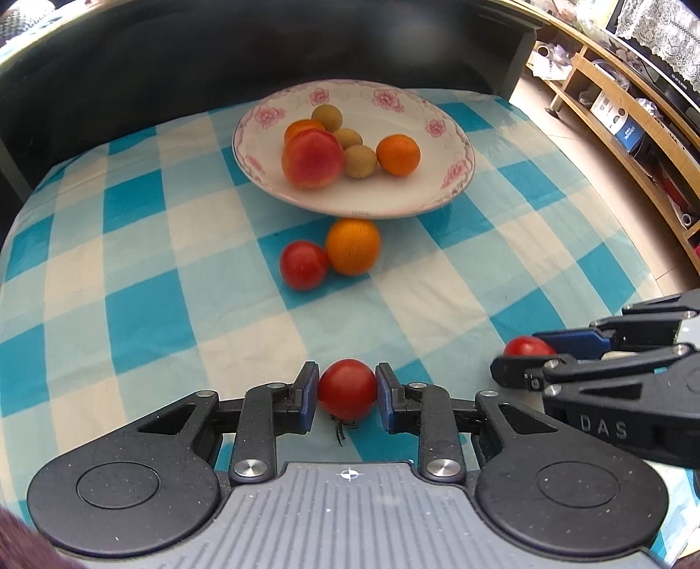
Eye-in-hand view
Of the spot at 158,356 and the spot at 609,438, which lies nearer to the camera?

The spot at 609,438.

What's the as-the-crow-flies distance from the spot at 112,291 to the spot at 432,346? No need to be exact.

About 20 centimeters.

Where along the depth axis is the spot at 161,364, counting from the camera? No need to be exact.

About 16 centimeters.

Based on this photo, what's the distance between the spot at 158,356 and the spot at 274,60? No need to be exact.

About 27 centimeters.

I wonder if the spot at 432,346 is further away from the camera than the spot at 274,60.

No.

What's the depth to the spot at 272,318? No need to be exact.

About 18 centimeters.

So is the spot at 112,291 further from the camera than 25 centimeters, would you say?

No.

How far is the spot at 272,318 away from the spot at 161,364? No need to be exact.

About 7 centimeters.

